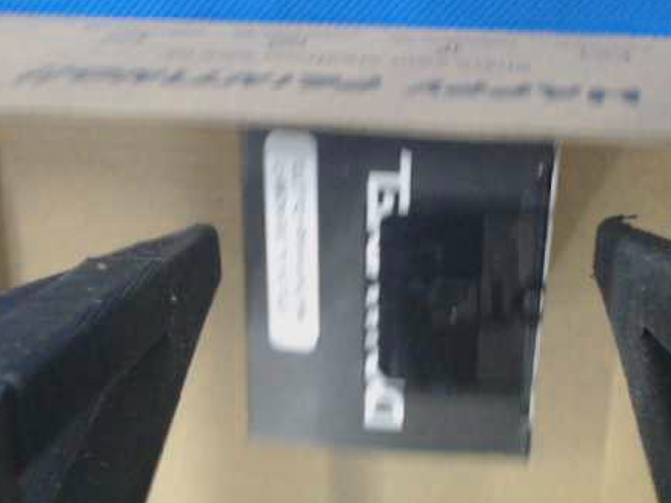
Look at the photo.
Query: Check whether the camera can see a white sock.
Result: no
Query: At which pixel can you see any box, and how far away, in cm? Answer 'can't see it' if you can't see it.
Result: (399, 291), 14.9 centimetres
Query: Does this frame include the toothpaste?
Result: no
Query: If I'm looking through this camera, how far away is pixel (86, 385)?
Result: 10.3 centimetres
